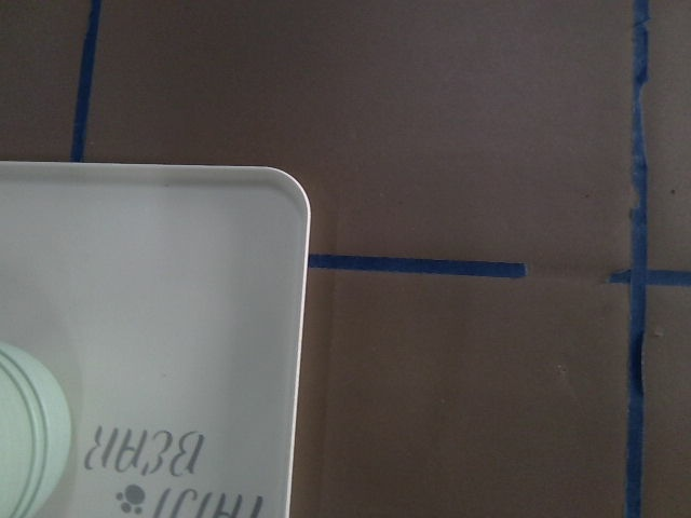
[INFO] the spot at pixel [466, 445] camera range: 0.325 m.
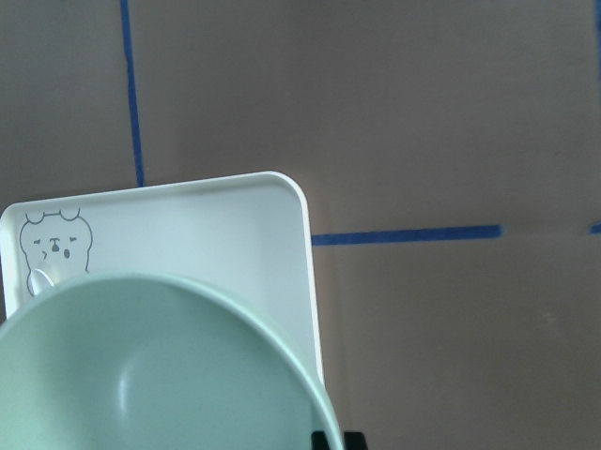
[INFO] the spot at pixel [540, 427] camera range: 0.310 m.
